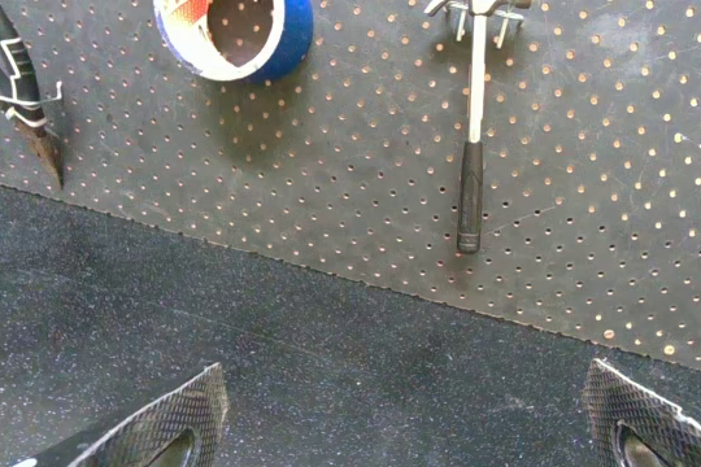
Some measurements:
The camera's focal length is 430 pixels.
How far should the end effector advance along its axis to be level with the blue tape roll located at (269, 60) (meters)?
roughly 0.234 meters
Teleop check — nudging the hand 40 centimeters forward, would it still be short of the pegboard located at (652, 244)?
no
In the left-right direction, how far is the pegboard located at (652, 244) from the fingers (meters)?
right: 0.186 meters
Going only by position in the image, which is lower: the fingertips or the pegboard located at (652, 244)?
the fingertips
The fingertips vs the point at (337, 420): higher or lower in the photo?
higher
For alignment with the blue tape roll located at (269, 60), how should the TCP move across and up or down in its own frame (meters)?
left: 0.098 meters and up: 0.044 meters
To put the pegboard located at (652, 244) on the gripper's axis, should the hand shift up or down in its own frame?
down
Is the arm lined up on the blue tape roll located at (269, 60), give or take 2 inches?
no
